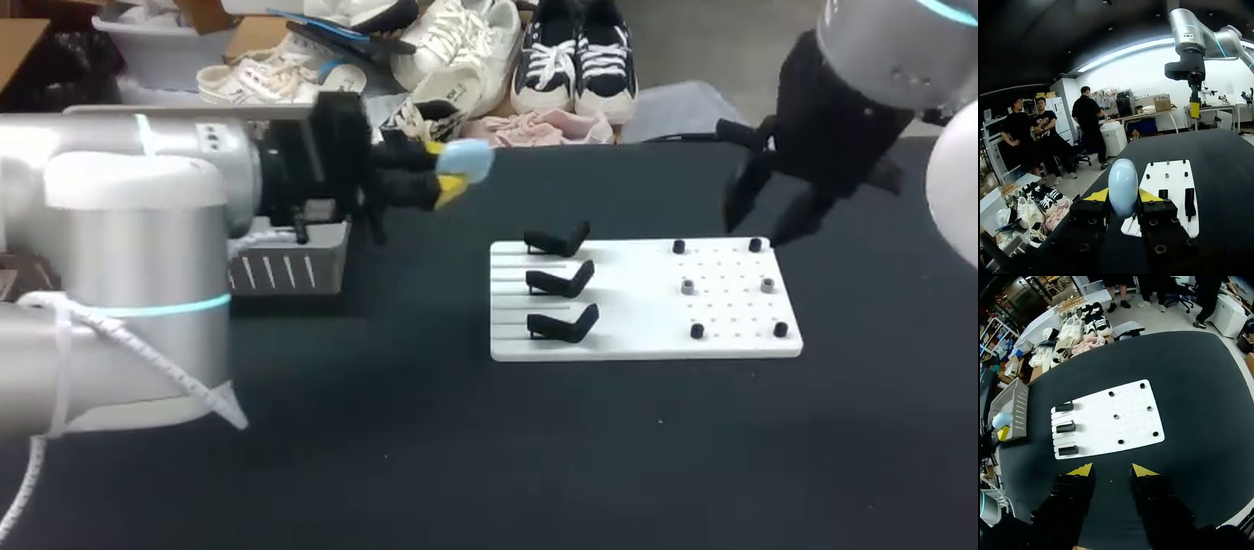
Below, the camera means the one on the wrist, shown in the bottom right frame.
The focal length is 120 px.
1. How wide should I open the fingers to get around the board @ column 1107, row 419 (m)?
0.158 m
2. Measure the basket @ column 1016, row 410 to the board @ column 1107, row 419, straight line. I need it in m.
0.346 m
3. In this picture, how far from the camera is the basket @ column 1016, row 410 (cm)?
33.8 cm
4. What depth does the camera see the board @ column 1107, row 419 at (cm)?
29.4 cm
